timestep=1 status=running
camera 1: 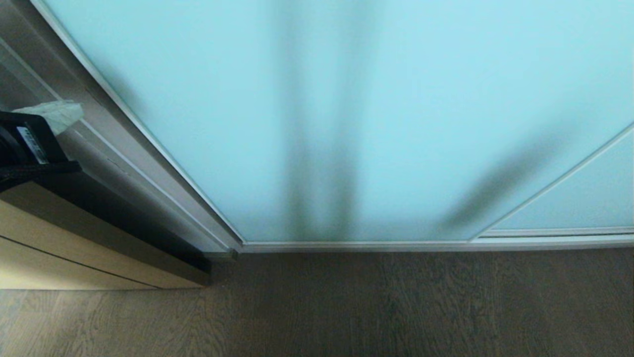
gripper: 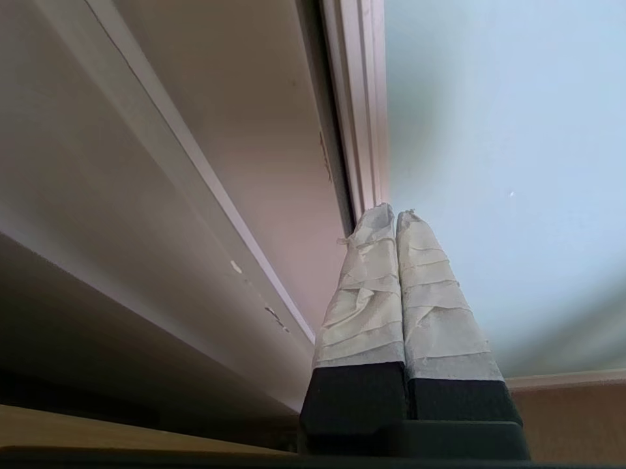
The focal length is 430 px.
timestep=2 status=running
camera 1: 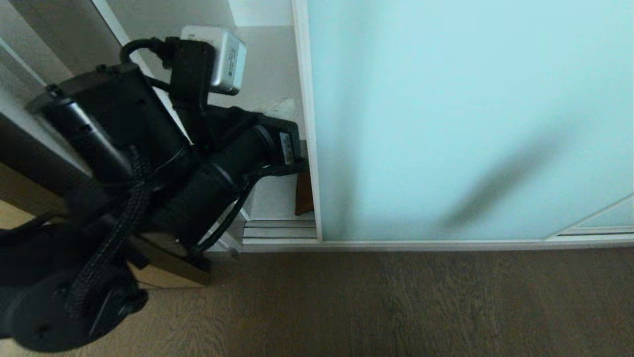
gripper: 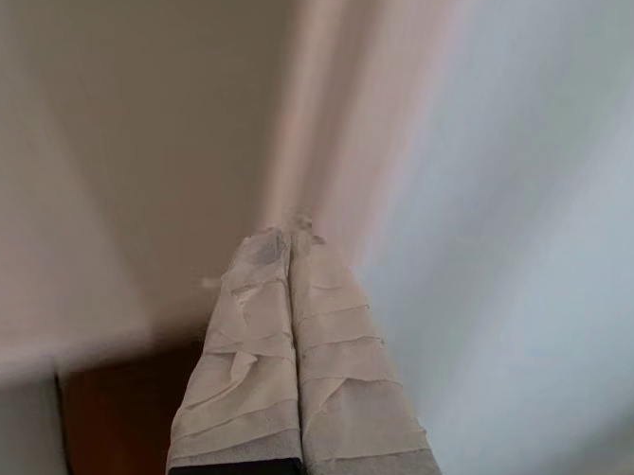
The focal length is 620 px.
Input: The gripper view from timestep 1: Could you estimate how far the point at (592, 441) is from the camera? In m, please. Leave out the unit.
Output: 0.688
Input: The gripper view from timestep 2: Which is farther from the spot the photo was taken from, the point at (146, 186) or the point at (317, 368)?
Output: point at (146, 186)
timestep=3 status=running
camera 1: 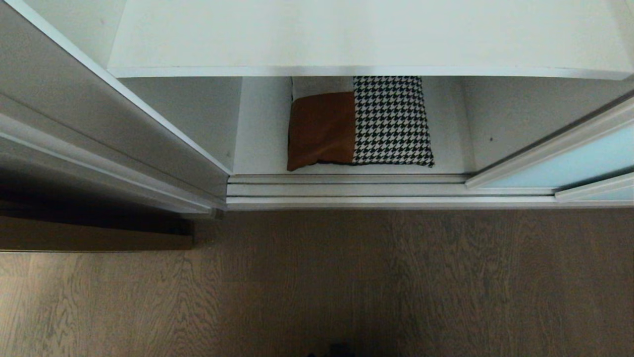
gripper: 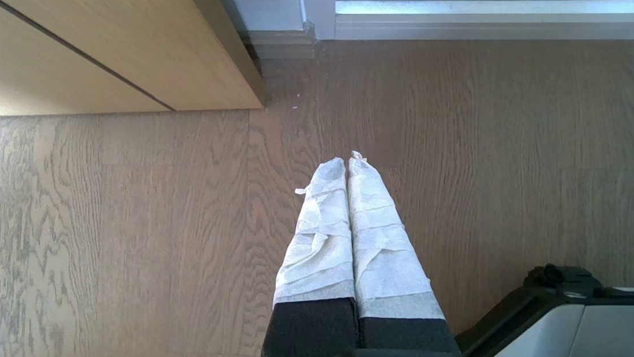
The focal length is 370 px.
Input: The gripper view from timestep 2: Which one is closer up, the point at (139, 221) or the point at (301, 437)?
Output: point at (301, 437)
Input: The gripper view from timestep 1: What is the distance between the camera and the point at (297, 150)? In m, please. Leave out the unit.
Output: 0.185
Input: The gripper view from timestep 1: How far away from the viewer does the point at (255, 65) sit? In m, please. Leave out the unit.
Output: 0.150
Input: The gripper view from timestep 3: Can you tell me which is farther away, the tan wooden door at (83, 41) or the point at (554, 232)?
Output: point at (554, 232)
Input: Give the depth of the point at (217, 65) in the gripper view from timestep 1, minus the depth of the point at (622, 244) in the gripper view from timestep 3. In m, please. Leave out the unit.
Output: -0.468
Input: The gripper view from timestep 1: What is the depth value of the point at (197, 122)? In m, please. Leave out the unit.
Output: 0.172
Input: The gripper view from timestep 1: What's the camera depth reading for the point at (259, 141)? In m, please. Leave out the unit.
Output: 0.180
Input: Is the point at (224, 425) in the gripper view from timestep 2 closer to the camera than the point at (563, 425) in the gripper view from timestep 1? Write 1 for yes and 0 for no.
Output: 1
